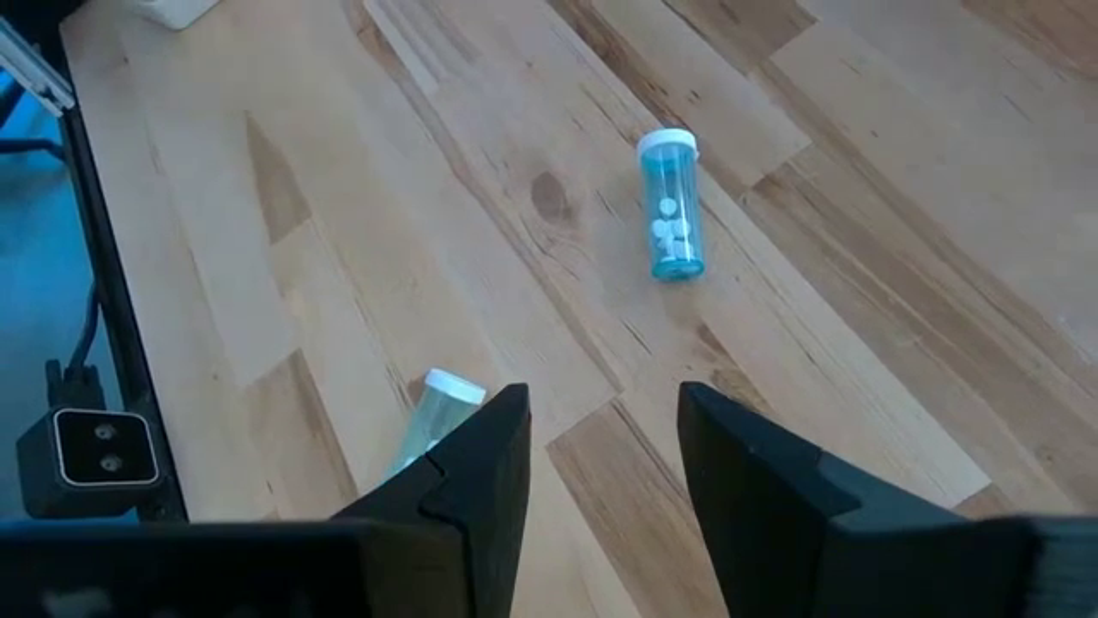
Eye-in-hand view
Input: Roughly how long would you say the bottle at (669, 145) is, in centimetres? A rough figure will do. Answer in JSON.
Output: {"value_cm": 7}
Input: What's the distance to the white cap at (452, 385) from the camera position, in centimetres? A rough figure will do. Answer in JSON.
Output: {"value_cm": 24}
